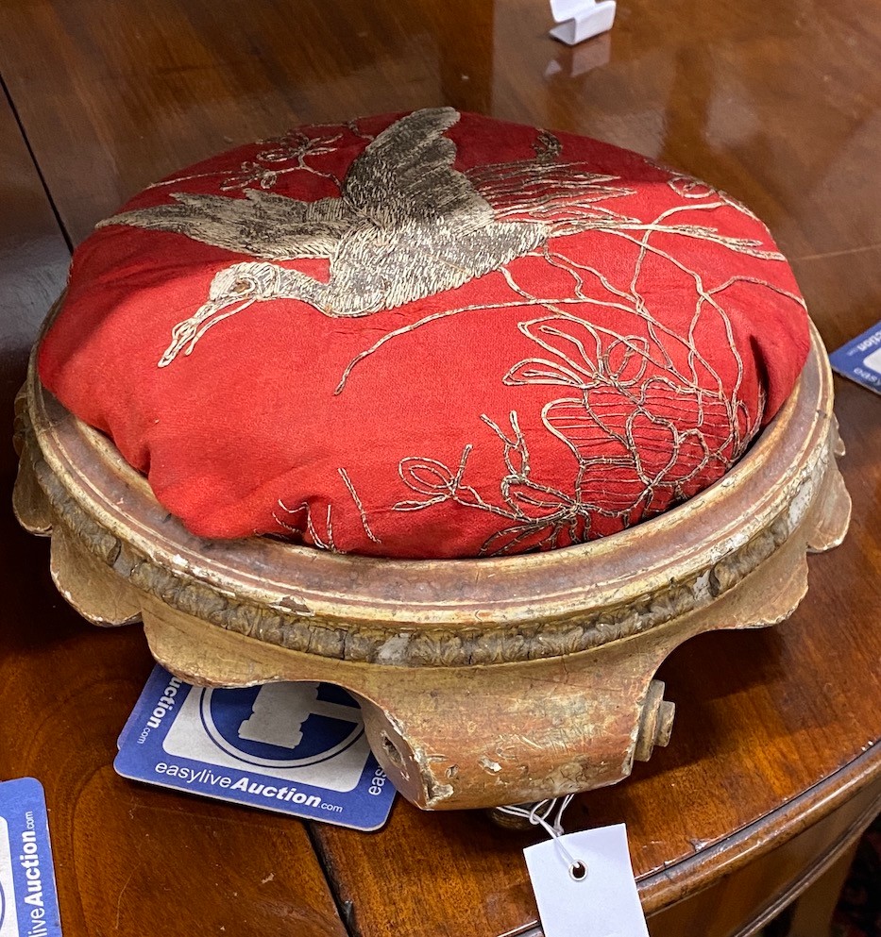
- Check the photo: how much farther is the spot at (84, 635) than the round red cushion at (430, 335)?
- 0.120 m
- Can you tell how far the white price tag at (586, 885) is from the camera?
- 0.582 m
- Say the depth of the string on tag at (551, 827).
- 0.593 m
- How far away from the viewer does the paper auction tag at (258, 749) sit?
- 0.626 m
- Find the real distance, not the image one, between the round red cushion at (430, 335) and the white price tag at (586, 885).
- 0.193 m
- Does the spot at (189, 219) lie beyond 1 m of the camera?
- no
